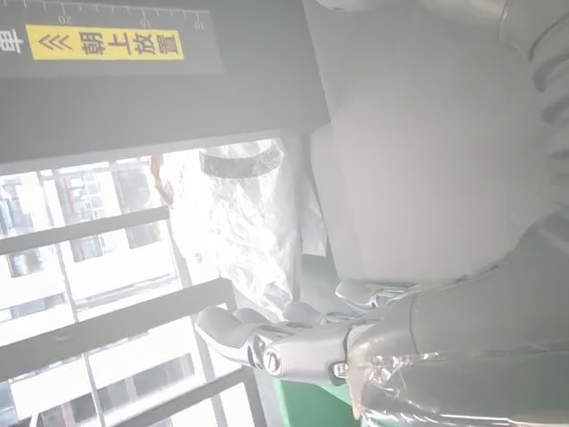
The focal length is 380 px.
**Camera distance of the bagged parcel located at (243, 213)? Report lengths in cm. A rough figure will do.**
40

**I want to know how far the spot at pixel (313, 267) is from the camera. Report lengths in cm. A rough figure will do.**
43

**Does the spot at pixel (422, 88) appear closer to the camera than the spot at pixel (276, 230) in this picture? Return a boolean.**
True

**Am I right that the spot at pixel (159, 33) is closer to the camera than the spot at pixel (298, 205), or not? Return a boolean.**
True

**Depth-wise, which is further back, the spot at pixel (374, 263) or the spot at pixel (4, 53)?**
spot at pixel (374, 263)

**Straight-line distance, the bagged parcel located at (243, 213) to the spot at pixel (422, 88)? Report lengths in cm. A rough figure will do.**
22

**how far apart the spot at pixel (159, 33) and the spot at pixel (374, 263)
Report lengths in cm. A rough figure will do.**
23

